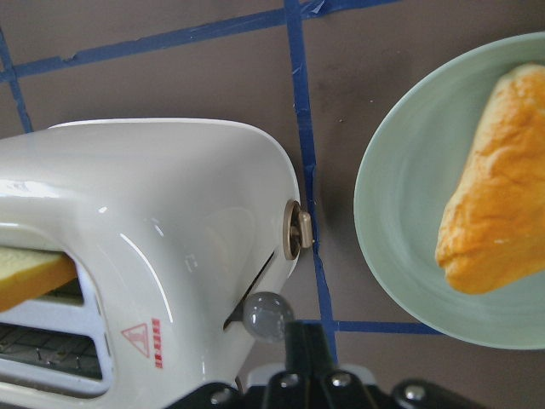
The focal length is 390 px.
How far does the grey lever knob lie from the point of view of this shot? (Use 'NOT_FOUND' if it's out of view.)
about 168 millimeters
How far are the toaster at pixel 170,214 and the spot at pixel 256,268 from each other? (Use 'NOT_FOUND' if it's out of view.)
about 60 millimeters
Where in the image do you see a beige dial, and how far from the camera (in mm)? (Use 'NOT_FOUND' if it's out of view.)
294,229, 252 millimeters
